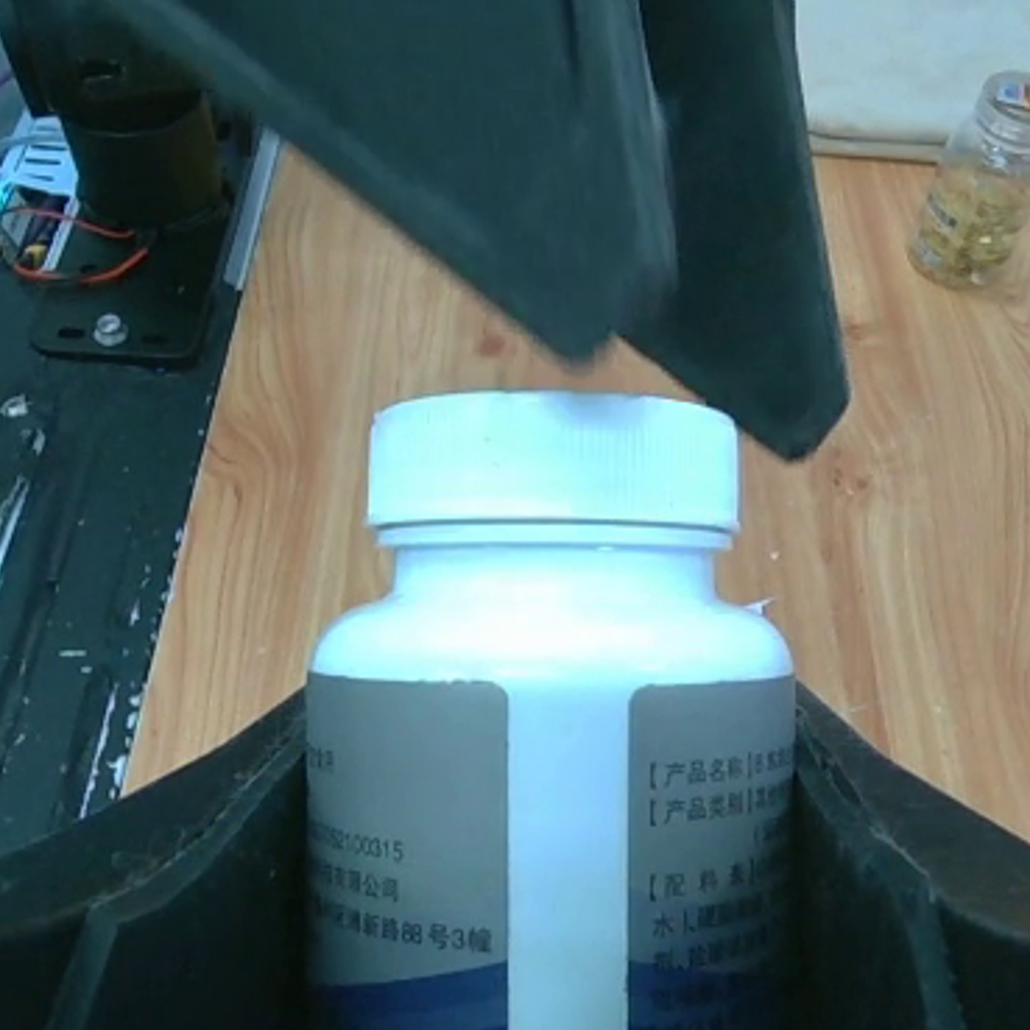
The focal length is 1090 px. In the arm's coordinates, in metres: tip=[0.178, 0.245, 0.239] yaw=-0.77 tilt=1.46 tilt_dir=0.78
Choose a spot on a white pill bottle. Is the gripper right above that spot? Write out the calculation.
White pill bottle: pixel (551, 727)
Where the gripper would land: (561, 694)
Offset right in the image ≈ -0.005 m
Offset up in the image ≈ -0.029 m
Image right, in the arm's axes = (cos(yaw), sin(yaw)) = (cos(-0.77), sin(-0.77)) = (0.718, -0.696)
Image up, in the arm's axes = (-sin(yaw), cos(yaw)) = (0.696, 0.718)
Move = offset right * image right + offset up * image up = -0.005 * (0.718, -0.696) + (-0.029) * (0.696, 0.718) = (-0.024, -0.017) m
Goal = tip + move = (0.178, 0.245) + (-0.024, -0.017) = (0.154, 0.228) m
Length of the move = sqrt((-0.024)^2 + (-0.017)^2) = 0.029 m
Lined up (within 0.02 m)? 0.029 >= 0.02, so no
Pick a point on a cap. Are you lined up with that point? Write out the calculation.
Cap: pixel (489, 453)
Where the gripper would land: (561, 694)
Offset right in the image ≈ -0.012 m
Offset up in the image ≈ -0.005 m (measured in the arm's xy plane; from this camera angle, the point appears above the landing spot)
Image right, in the arm's axes = (cos(yaw), sin(yaw)) = (cos(-0.77), sin(-0.77)) = (0.718, -0.696)
Image up, in the arm's axes = (-sin(yaw), cos(yaw)) = (0.696, 0.718)
Move = offset right * image right + offset up * image up = -0.012 * (0.718, -0.696) + (-0.005) * (0.696, 0.718) = (-0.012, 0.005) m
Goal = tip + move = (0.178, 0.245) + (-0.012, 0.005) = (0.166, 0.250) m
Length of the move = sqrt((-0.012)^2 + 0.005^2) = 0.013 m
Lined up (within 0.02 m)? 0.013 < 0.02, so yes
